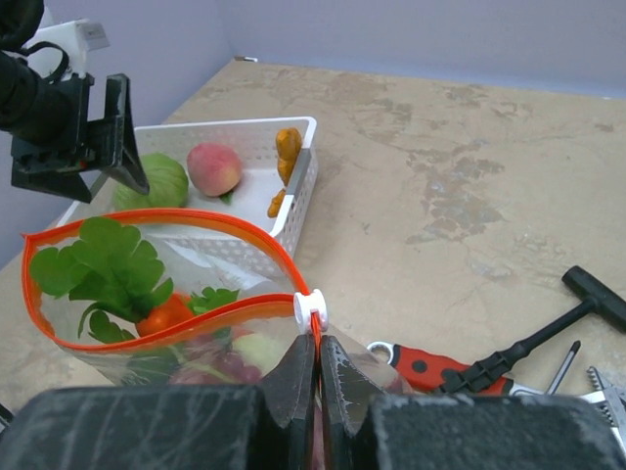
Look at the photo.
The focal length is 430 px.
### I need to know if the surface at (353, 222) is closer than 100 cm to the camera. (Y/N)
Y

### Estimate, in the real 3D scene, the distance from the surface at (415, 57) to the surface at (243, 136). I need it in cm. No need to be exact. Reply in plain English.
~33 cm

### Estimate the true distance between the surface at (563, 383) and the surface at (353, 222). I need it in cm. No need to be exact. Reply in plain English.
Roughly 28 cm.

### Could you estimate how far the surface at (25, 87) is from the camera? I need it in cm. No need to be exact. Reply in plain English.
35 cm from the camera.

### distance from camera to the surface at (243, 136)? I need it in cm. No need to be exact. Reply in plain English.
Estimated at 61 cm.

### I'd like to know which is nearer the camera: the surface at (310, 183) or the surface at (466, 84). Reply in plain English.
The closer one is the surface at (310, 183).

### Can you tell how far the surface at (415, 57) is from the camera? I need it in cm. No need to be exact. Reply in plain English.
The depth is 72 cm.

